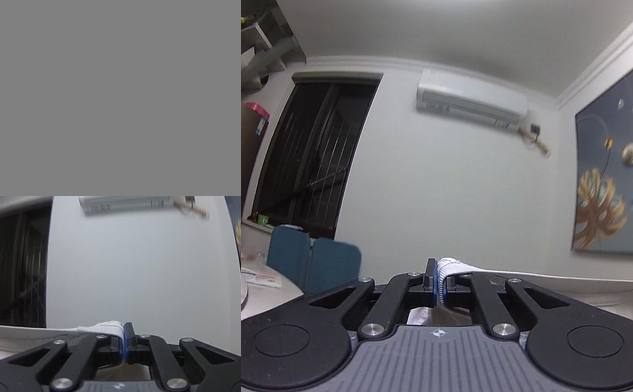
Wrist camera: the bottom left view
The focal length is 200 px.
Q: From this vantage point, how far off is the spot at (x=146, y=204), in metres? Leave out the unit.
A: 1.63
Q: Find the depth of the spot at (x=234, y=314). I need it in metres. Leave out the unit.
A: 1.34
Q: Roughly how far is the spot at (x=227, y=282) from the spot at (x=124, y=209) in the actual scene, in metres? Leave out the unit.
A: 1.10
Q: Please compare the spot at (x=54, y=230) and the spot at (x=206, y=278) and say which is nearer to the camera.
A: spot at (x=206, y=278)
Q: Depth to the spot at (x=227, y=282), please. I need it in metres. Leave out the unit.
A: 1.45
